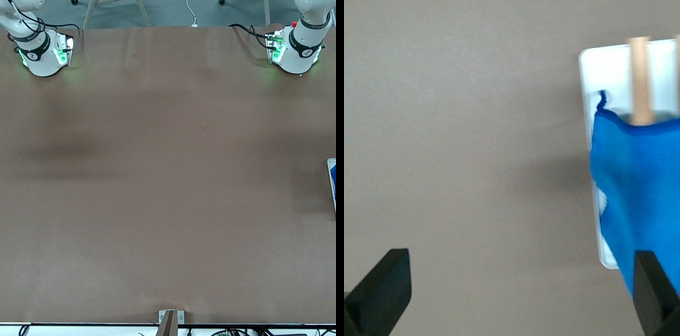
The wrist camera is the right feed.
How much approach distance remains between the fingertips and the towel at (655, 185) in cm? 12.5
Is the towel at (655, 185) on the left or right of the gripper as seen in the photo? right
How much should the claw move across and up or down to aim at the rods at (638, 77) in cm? right by 7.6 / up by 9.0
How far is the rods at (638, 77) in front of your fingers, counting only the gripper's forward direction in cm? 11.3
